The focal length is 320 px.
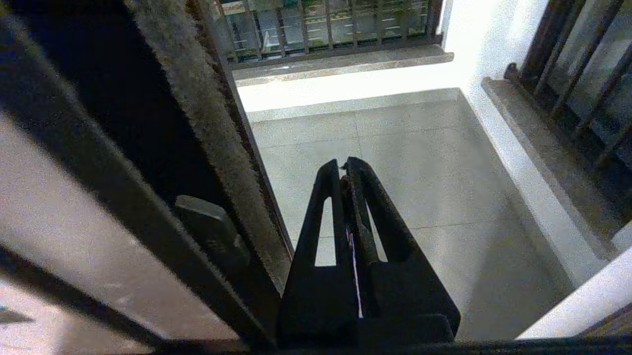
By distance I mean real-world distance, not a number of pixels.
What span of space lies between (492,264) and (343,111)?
0.98m

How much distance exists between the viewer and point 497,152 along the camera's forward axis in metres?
1.35

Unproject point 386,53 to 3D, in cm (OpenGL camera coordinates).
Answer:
(35.4, 64.4, -161.2)

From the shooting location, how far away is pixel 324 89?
5.458 feet

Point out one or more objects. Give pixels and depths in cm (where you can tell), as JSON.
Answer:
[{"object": "barred window", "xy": [325, 25]}, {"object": "balcony floor", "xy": [404, 162], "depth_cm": 141.1}]

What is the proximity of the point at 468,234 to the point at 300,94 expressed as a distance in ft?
3.41

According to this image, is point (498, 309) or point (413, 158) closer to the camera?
point (498, 309)

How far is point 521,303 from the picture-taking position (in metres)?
1.01

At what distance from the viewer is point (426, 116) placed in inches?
61.30

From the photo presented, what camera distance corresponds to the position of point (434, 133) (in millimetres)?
1488

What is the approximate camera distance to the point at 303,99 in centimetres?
167.4

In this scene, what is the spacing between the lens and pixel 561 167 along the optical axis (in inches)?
39.97

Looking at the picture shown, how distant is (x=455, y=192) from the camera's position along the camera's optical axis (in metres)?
1.29

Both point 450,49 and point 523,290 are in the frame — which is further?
point 450,49

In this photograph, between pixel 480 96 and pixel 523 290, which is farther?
pixel 480 96

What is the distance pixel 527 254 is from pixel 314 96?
3.871 ft

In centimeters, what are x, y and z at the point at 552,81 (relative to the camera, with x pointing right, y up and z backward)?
(85.9, 35.8, -113.5)

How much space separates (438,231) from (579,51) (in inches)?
29.36
